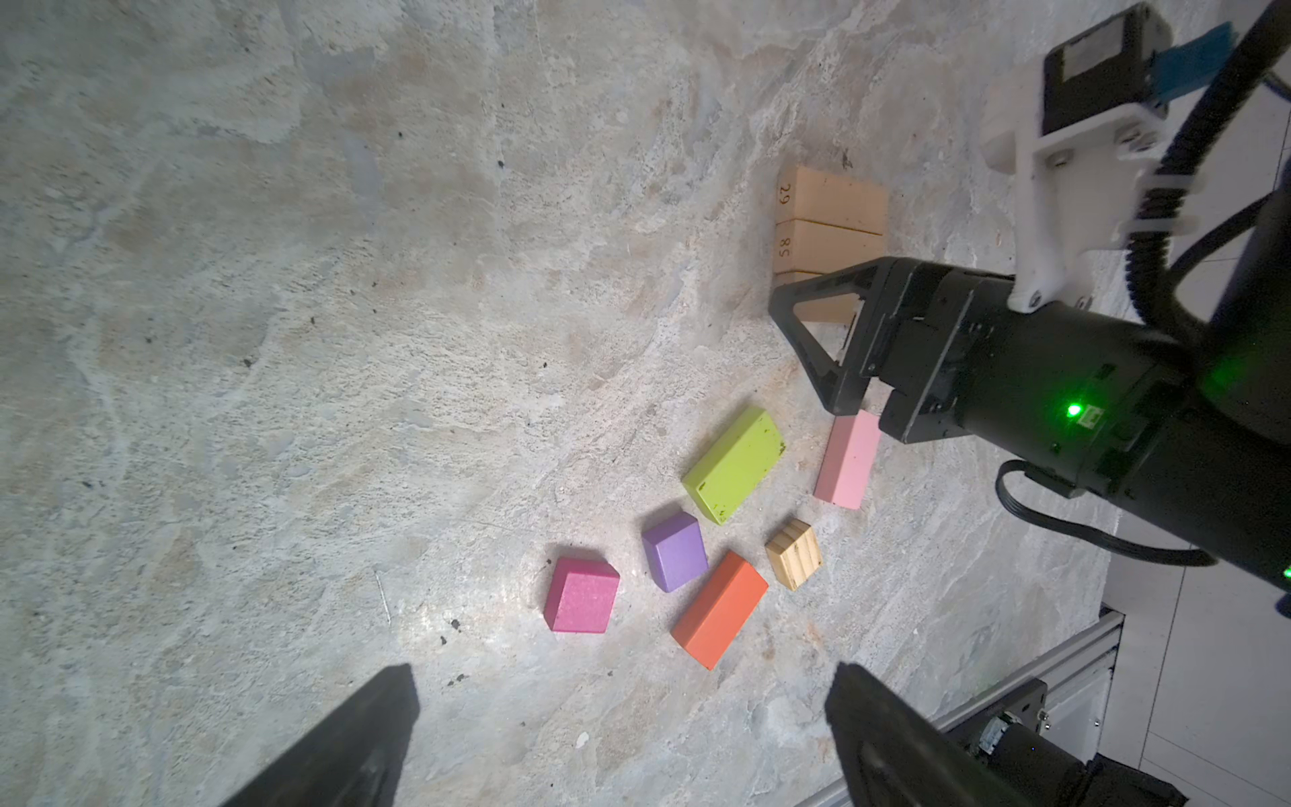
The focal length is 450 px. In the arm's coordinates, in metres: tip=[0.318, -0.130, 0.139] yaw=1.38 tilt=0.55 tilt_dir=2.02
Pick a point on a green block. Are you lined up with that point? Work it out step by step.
Green block: pixel (741, 458)
Spot straight below the gripper: (493, 508)
Error right in the image ≈ 0.132 m
Error up in the image ≈ 0.011 m
Image right, in the arm's axes = (cos(yaw), sin(yaw)) = (cos(1.38), sin(1.38)) = (0.190, 0.982)
Image up, in the arm's axes = (-sin(yaw), cos(yaw)) = (-0.982, 0.190)
Move = error right × image right + error up × image up = 0.132 × (0.190, 0.982) + 0.011 × (-0.982, 0.190) = (0.014, 0.132) m
Target = tip + move = (0.318, -0.130) + (0.014, 0.132) = (0.332, 0.002) m
Distance to move = √(0.014² + 0.132²) = 0.133 m
Lined up (within 0.02 m)? 0.133 ≥ 0.02, so no
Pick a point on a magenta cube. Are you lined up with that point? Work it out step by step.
Magenta cube: pixel (585, 581)
Spot straight below the gripper: (493, 508)
Error right in the image ≈ 0.040 m
Error up in the image ≈ -0.037 m
Image right, in the arm's axes = (cos(yaw), sin(yaw)) = (cos(1.38), sin(1.38)) = (0.190, 0.982)
Image up, in the arm's axes = (-sin(yaw), cos(yaw)) = (-0.982, 0.190)
Move = error right × image right + error up × image up = 0.040 × (0.190, 0.982) + (-0.037) × (-0.982, 0.190) = (0.044, 0.032) m
Target = tip + move = (0.318, -0.130) + (0.044, 0.032) = (0.362, -0.098) m
Distance to move = √(0.044² + 0.032²) = 0.054 m
Lined up (within 0.02 m)? 0.054 ≥ 0.02, so no
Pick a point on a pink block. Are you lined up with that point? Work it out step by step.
Pink block: pixel (854, 435)
Spot straight below the gripper: (493, 508)
Error right in the image ≈ 0.226 m
Error up in the image ≈ 0.016 m
Image right, in the arm's axes = (cos(yaw), sin(yaw)) = (cos(1.38), sin(1.38)) = (0.190, 0.982)
Image up, in the arm's axes = (-sin(yaw), cos(yaw)) = (-0.982, 0.190)
Move = error right × image right + error up × image up = 0.226 × (0.190, 0.982) + 0.016 × (-0.982, 0.190) = (0.027, 0.225) m
Target = tip + move = (0.318, -0.130) + (0.027, 0.225) = (0.345, 0.095) m
Distance to move = √(0.027² + 0.225²) = 0.227 m
Lined up (within 0.02 m)? 0.227 ≥ 0.02, so no
